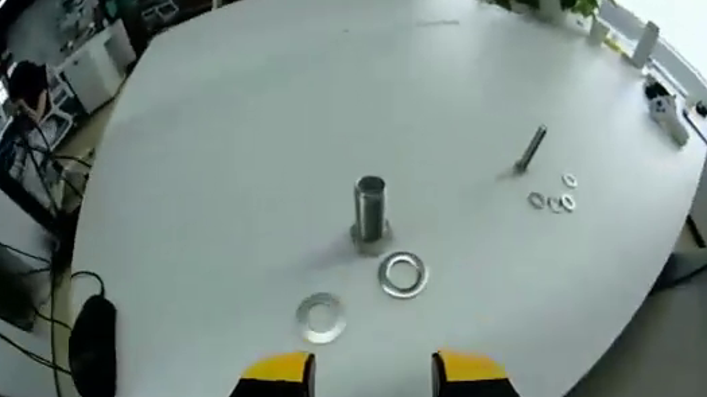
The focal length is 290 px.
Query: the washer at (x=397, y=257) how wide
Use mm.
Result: 36
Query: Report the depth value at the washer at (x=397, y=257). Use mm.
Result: 211
